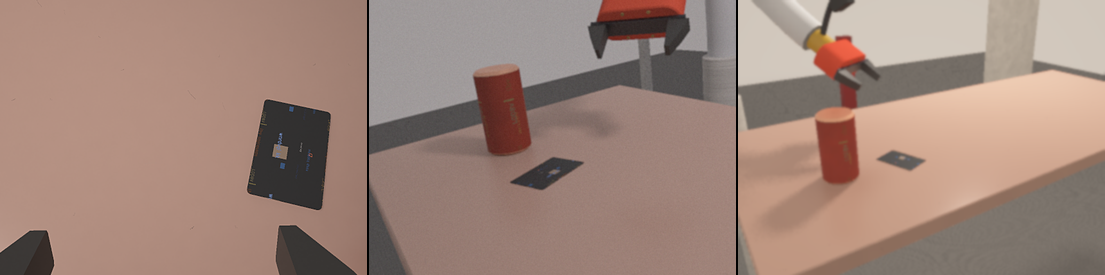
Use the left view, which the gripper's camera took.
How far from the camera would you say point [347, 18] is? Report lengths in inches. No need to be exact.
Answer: approximately 15 in
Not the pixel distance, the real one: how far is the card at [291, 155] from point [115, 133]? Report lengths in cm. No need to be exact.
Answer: approximately 14 cm
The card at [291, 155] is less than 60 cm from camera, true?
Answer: yes
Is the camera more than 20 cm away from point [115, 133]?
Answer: yes
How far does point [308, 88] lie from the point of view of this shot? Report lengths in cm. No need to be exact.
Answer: approximately 34 cm
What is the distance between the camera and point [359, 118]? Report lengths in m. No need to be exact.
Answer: approximately 0.33 m
